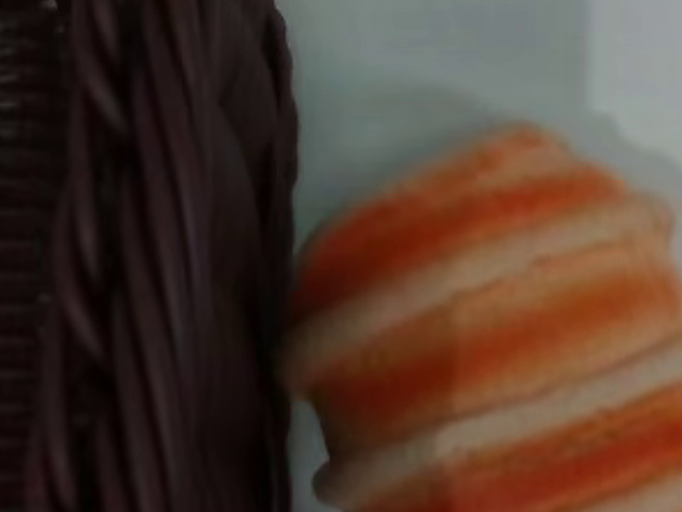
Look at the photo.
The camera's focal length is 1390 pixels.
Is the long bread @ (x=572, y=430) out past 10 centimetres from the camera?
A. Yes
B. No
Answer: A
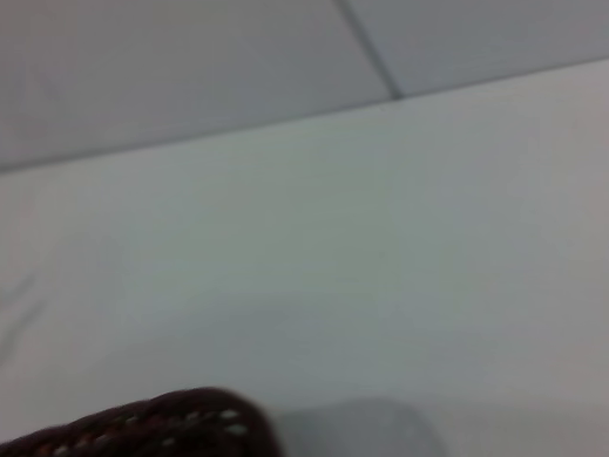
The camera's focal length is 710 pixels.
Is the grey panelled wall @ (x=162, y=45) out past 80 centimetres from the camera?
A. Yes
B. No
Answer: B
